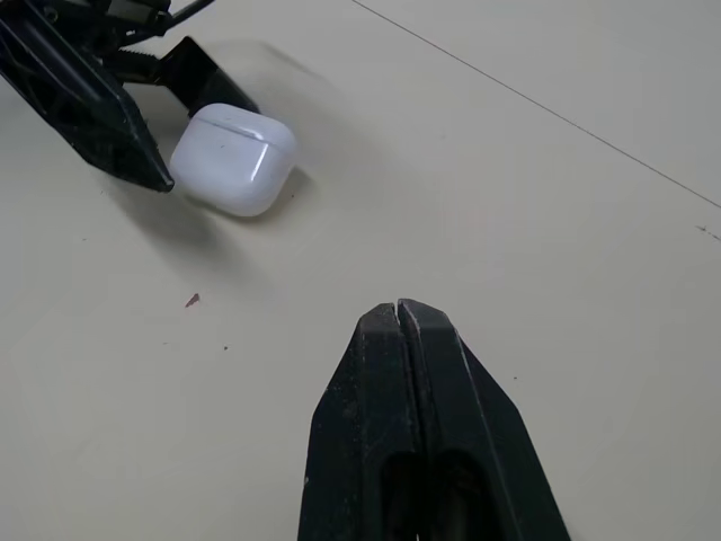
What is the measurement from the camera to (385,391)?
0.066m

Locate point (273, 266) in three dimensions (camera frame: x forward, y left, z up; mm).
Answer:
(169, 34, 2)

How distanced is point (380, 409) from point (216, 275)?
118 millimetres

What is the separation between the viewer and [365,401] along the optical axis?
0.064 m

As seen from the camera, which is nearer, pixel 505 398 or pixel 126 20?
pixel 505 398

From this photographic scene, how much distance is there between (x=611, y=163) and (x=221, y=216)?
0.197 metres

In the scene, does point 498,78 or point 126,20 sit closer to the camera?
point 126,20

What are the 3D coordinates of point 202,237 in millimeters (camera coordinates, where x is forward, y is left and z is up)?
(176, 64, 14)

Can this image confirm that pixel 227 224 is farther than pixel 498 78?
No

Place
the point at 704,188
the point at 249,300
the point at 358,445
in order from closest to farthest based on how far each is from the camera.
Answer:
1. the point at 358,445
2. the point at 249,300
3. the point at 704,188

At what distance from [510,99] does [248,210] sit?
0.177 metres

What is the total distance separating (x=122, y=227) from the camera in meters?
0.174

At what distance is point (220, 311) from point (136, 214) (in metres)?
0.061

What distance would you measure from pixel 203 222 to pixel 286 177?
4.4cm

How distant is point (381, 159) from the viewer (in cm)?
21.4

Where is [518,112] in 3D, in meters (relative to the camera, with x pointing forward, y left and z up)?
(0.253, -0.090, 0.092)

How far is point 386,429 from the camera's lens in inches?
2.40

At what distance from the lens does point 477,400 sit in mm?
65

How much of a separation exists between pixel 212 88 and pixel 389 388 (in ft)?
0.614

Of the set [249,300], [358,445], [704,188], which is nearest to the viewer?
[358,445]

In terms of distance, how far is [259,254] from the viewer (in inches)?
6.80

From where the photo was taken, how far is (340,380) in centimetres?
7.0

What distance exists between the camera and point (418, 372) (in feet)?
0.226
